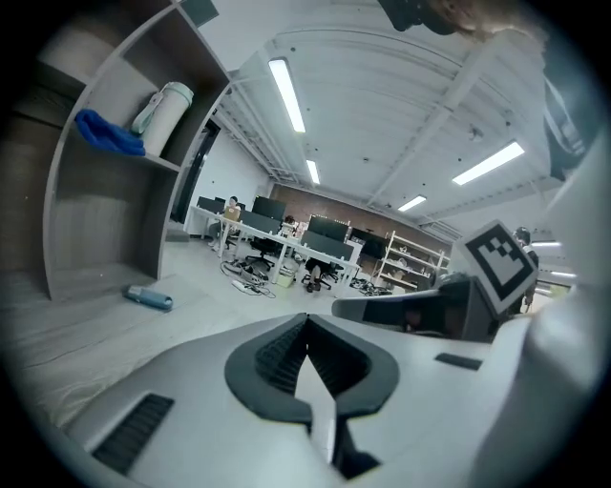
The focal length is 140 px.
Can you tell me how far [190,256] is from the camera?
2.028 metres

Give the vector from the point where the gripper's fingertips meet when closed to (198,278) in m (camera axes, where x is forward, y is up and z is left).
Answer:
(1.435, -0.376, 1.331)

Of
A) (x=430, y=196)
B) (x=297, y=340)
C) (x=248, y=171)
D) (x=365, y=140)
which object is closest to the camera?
(x=297, y=340)

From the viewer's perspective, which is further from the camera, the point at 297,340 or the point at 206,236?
the point at 206,236

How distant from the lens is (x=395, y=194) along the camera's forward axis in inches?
139.14

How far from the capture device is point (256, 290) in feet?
6.085

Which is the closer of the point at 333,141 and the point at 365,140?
the point at 365,140

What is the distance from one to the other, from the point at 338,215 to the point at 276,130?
312.7 cm

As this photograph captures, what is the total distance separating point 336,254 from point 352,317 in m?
2.067

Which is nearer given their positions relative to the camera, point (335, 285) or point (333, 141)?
point (333, 141)

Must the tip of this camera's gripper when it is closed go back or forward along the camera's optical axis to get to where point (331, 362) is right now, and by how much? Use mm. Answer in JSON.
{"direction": "back", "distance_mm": 34}

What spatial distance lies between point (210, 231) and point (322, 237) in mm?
2552

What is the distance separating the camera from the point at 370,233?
447.5 centimetres

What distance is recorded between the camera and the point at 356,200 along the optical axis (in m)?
4.579

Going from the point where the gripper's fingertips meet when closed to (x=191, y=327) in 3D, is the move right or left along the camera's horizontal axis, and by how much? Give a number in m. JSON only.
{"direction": "left", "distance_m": 0.212}

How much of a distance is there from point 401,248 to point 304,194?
3738 mm

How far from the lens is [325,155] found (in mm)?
3042

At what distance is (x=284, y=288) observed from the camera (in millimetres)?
2302

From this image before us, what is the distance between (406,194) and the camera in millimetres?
3298

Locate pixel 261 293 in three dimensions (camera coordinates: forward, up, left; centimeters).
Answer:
(185.5, -65.9, 58.0)

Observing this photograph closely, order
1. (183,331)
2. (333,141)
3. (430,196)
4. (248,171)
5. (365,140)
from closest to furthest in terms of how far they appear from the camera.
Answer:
1. (183,331)
2. (365,140)
3. (333,141)
4. (430,196)
5. (248,171)

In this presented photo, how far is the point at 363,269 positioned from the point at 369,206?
214.8 cm

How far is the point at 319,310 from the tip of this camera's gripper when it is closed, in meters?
2.067

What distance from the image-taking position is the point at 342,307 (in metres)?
0.139

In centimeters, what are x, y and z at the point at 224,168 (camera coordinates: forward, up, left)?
(313.5, 193.9, 200.0)

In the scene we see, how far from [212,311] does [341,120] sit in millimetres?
2775

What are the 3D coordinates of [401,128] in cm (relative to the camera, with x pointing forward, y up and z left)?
(152.1, 170.5, -142.1)
